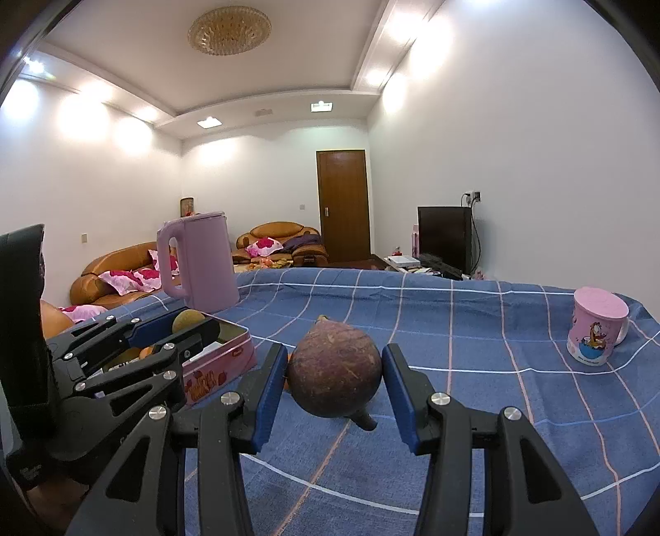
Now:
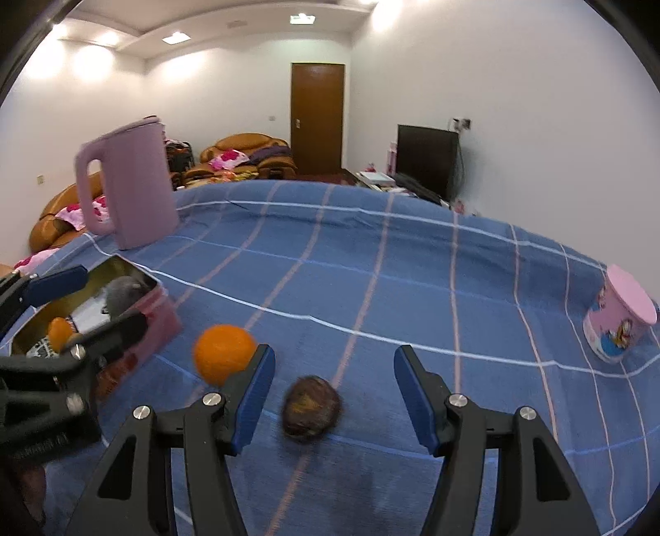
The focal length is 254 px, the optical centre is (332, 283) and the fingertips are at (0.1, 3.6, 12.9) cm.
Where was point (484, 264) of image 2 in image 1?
[476, 314]
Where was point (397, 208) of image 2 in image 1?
[409, 283]
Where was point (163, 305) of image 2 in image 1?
[249, 343]
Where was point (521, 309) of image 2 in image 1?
[506, 341]
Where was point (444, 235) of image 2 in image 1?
[443, 297]
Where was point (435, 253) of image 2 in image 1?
[437, 312]
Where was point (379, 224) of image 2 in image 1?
[396, 296]
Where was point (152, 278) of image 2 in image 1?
[240, 327]
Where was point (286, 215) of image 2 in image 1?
[328, 294]
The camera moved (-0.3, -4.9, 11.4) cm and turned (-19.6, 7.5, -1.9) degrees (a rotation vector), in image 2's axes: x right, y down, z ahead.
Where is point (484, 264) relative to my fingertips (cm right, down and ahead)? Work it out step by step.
Match in image 1: (476, 314)
Lens distortion: noticeable, but triangulation still works here
Without the rotation = (476, 314) rotated by (19.6, -7.5, 1.9) degrees = (437, 231)
Shift in x = 437 - 484 = -47 px
Pixels from centre = 437 - 332 = 105 px
Depth = (focal length × move right - pixels from centre × move ahead) / shift = (254 × (-0.3) - 105 × 11.4) / (-47) = (-76.2 - 1197) / (-47) = -1273.2 / (-47) = 27.1 cm
Right of the camera ≈ 18.6 cm
Down from the camera ≈ -2.4 cm
Offset = (right, down, depth) - fingertips = (18.6, -2.4, 27.1) - (0.1, 3.6, 12.9) = (18.5, -6.0, 14.2) cm
Is that point where the fingertips would close? no
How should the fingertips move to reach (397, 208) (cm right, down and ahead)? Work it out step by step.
Match in image 1: (409, 283)
Lens distortion: small
Without the rotation = (409, 283) rotated by (19.6, -7.5, 1.9) degrees = (378, 196)
Shift in x = 378 - 397 = -19 px
Pixels from centre = 378 - 332 = 46 px
Depth = (focal length × move right - pixels from centre × move ahead) / shift = (254 × (-0.3) - 46 × 11.4) / (-19) = (-76.2 - 524.4) / (-19) = -600.6 / (-19) = 31.6 cm
Right of the camera ≈ 8.6 cm
Down from the camera ≈ -9.9 cm
Offset = (right, down, depth) - fingertips = (8.6, -9.9, 31.6) - (0.1, 3.6, 12.9) = (8.5, -13.5, 18.7) cm
Is that point where the fingertips would close? no
